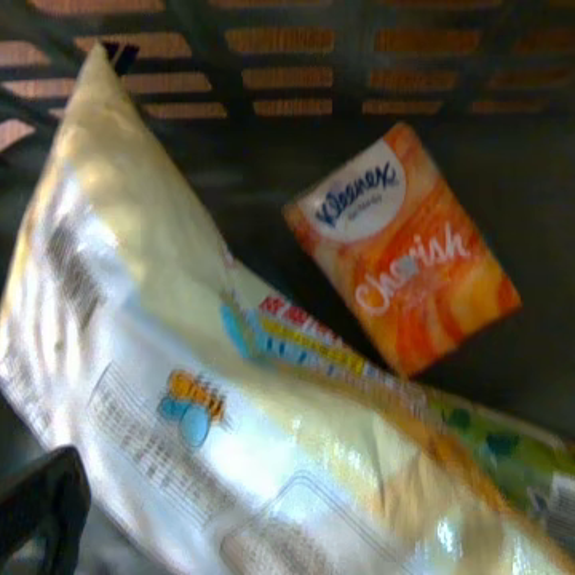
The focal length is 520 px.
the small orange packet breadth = 0.05m
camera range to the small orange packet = 0.18m
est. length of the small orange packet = 0.08m
